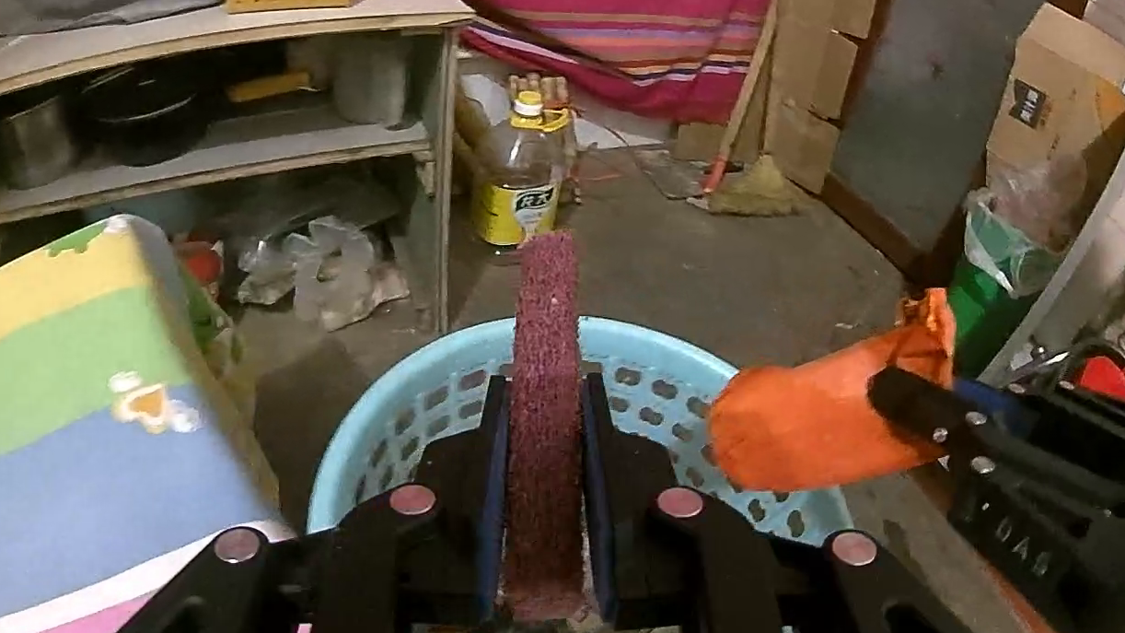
<question>For a two-finger grasp, how wide is the oil bottle?</question>
<answer>about 15.9 cm</answer>
<question>How long is the oil bottle?</question>
<answer>about 29.6 cm</answer>
<question>Could you work out the distance between the oil bottle at (x=516, y=205) and the light blue plastic basket at (x=664, y=384)?</question>
<answer>about 74.7 cm</answer>
<question>Which has the larger distance to the camera, the oil bottle or the light blue plastic basket?</question>
<answer>the oil bottle</answer>
